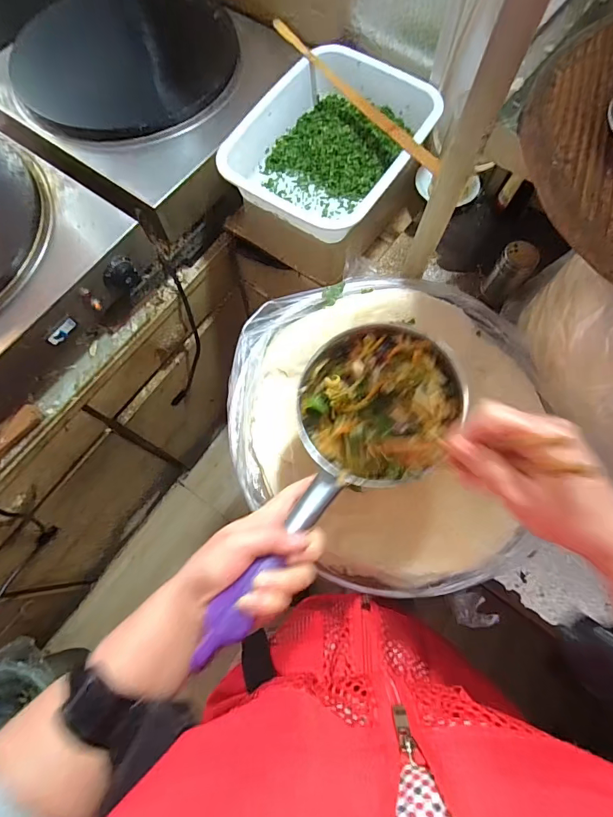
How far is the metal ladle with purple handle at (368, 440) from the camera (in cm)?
37.6
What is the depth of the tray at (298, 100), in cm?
66.8
